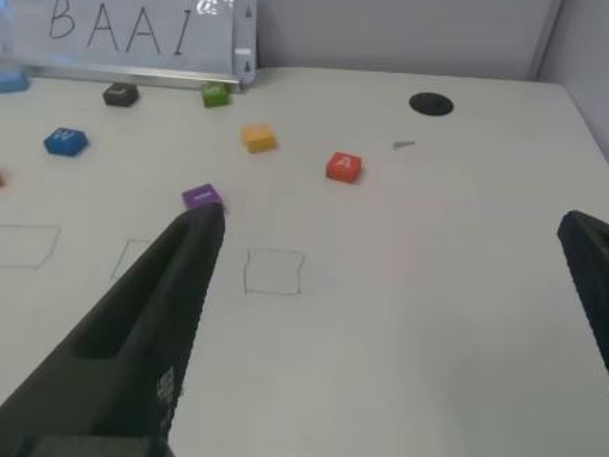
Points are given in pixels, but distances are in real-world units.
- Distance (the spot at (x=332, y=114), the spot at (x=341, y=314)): 0.30m
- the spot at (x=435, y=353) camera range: 0.34m
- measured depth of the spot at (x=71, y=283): 0.40m
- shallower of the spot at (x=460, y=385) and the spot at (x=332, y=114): the spot at (x=460, y=385)
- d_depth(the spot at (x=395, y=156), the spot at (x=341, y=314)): 0.15m
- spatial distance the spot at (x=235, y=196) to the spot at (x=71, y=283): 0.16m
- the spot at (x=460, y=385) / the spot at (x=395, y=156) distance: 0.28m
